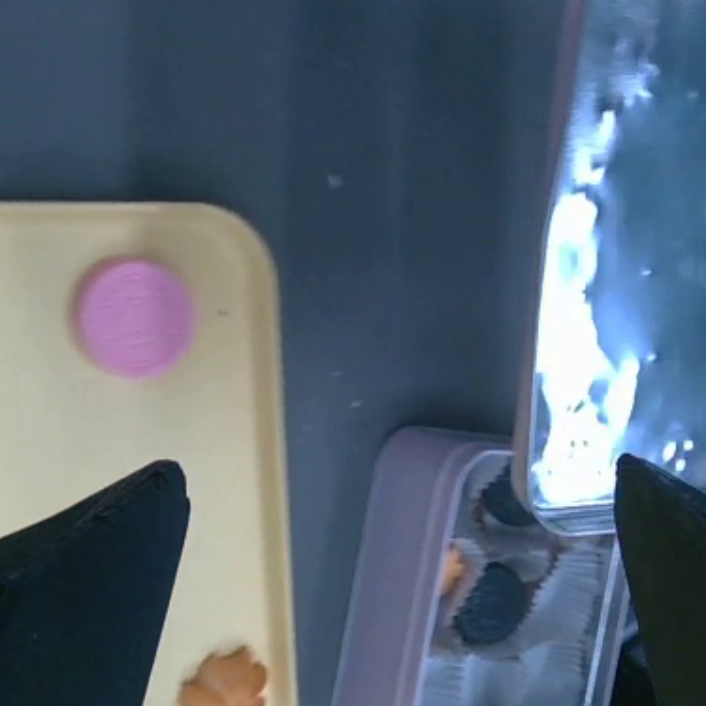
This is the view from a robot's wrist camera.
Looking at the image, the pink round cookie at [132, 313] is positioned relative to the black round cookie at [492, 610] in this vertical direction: up.
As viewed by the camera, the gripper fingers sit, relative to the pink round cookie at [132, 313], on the right.
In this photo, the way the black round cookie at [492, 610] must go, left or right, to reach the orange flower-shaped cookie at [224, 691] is left.
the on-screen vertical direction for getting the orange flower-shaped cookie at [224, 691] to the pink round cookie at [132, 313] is up
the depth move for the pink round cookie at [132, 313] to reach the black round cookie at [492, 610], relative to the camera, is farther
